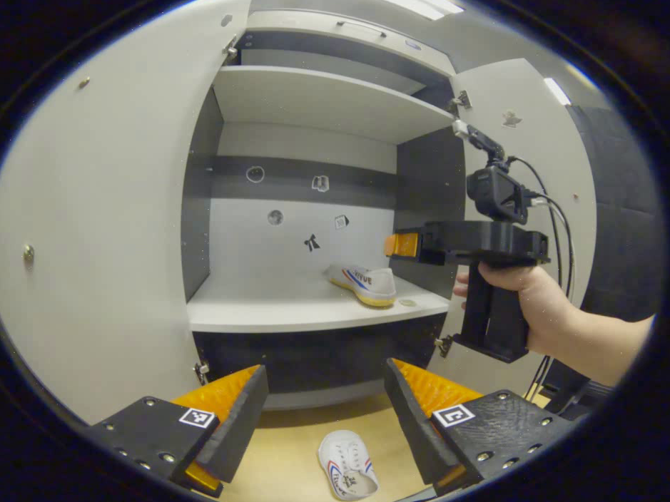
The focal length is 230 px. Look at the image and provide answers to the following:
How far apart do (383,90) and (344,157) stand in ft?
0.765

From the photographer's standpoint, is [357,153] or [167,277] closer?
[167,277]

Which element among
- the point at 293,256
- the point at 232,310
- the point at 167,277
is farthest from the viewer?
the point at 293,256

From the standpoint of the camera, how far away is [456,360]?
0.371m

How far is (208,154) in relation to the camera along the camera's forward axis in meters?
0.360

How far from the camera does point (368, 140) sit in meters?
0.540

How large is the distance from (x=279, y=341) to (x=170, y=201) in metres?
0.477

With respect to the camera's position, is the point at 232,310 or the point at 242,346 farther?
the point at 242,346

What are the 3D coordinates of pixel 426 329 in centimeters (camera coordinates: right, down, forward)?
(21.4, 20.4, 47.1)

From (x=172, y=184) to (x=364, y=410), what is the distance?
62.6 cm

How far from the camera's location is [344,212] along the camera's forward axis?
0.550 m

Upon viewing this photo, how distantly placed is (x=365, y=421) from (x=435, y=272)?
42.8 centimetres

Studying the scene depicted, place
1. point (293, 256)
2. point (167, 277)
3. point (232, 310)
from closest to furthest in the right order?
1. point (167, 277)
2. point (232, 310)
3. point (293, 256)

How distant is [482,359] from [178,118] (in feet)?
2.012

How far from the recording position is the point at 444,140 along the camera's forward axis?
42.0 centimetres

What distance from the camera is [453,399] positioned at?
8.0 centimetres

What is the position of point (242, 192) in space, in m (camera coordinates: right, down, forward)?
(-0.205, -0.151, 0.466)

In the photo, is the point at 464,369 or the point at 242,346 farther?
the point at 242,346

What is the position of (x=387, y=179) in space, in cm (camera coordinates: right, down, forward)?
(14.4, -21.7, 57.2)

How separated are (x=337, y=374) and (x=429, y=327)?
238 mm

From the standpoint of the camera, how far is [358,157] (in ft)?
1.772

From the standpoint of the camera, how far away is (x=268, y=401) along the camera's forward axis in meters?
0.327

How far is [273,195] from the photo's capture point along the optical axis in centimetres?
48.9
